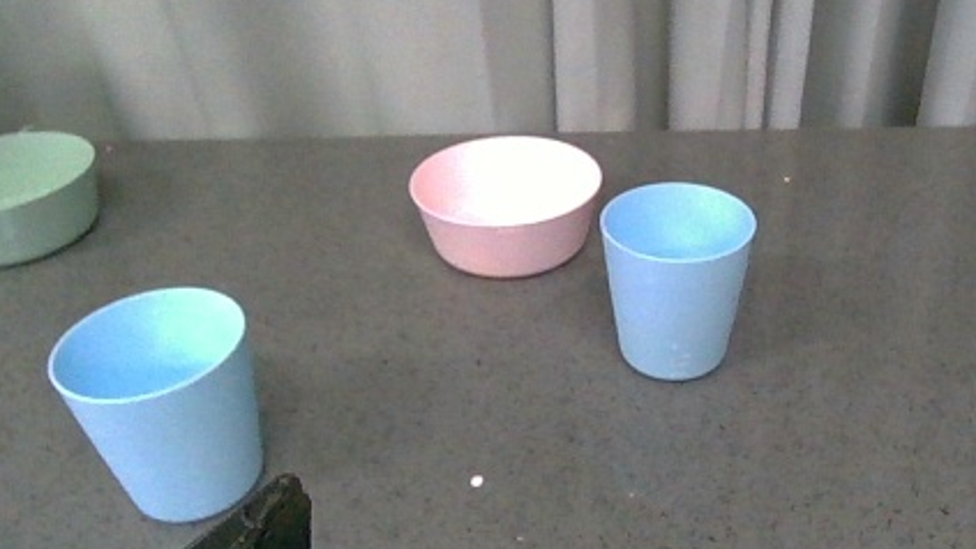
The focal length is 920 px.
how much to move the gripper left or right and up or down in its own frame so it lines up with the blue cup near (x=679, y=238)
2.8 cm to the right; 15.3 cm down
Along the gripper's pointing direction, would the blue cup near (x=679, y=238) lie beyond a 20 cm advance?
Yes
